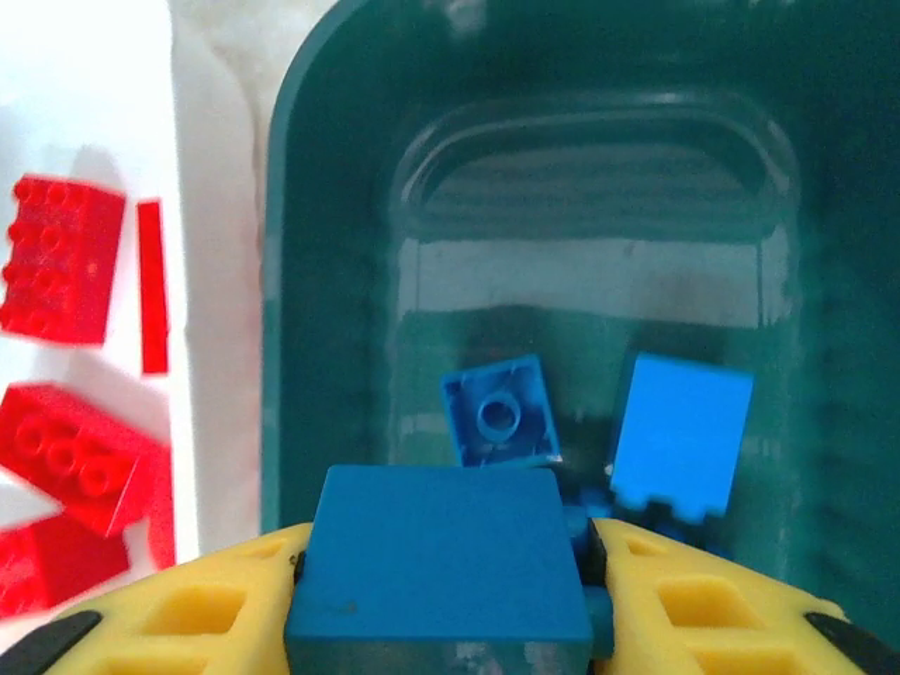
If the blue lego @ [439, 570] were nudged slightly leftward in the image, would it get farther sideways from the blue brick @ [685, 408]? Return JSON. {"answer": "yes"}
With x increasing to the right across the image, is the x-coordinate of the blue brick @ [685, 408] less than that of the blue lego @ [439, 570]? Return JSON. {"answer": "no"}
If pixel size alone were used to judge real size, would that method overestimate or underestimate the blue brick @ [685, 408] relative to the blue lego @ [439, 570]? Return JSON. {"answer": "underestimate"}
